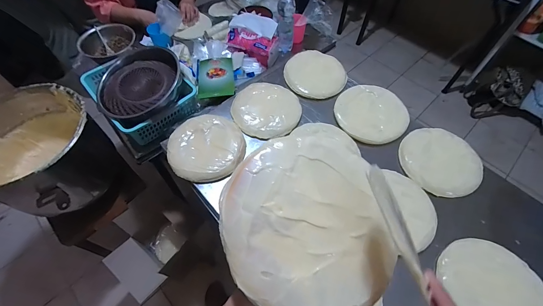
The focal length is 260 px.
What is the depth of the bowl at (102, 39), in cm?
95.8
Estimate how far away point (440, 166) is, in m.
0.67
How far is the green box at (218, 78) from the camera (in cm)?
86.6
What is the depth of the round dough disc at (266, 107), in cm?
76.8
